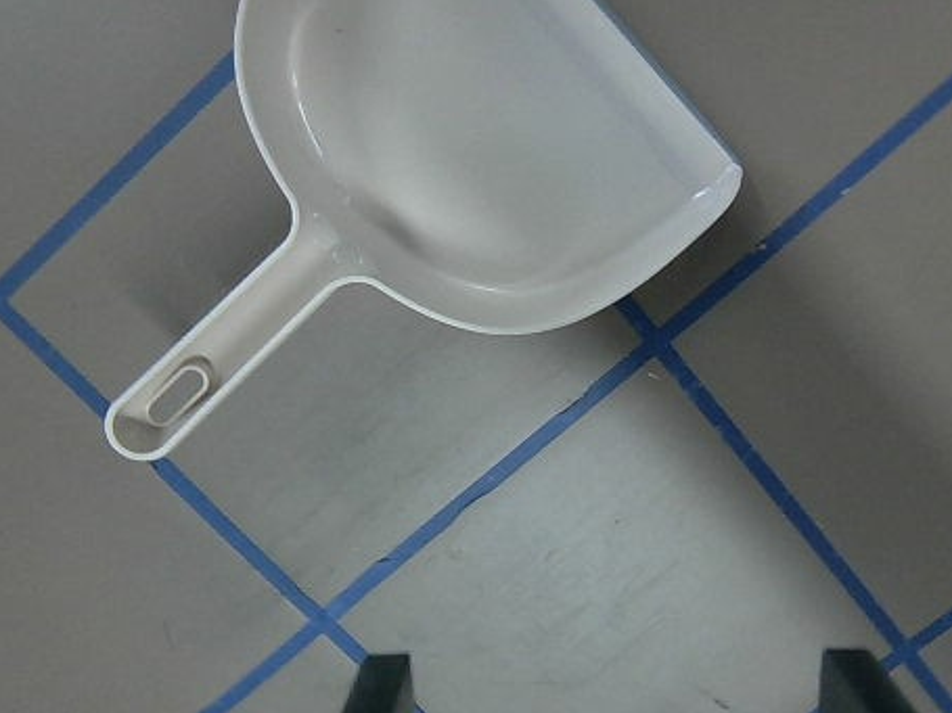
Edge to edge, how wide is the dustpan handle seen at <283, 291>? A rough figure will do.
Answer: The span of the dustpan handle seen at <283, 291> from edge to edge is 3 centimeters.
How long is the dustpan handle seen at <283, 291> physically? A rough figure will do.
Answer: The physical length of the dustpan handle seen at <283, 291> comes to roughly 13 centimeters.
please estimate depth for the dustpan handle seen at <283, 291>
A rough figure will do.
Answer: The dustpan handle seen at <283, 291> lies at roughly 43 centimeters from the camera.
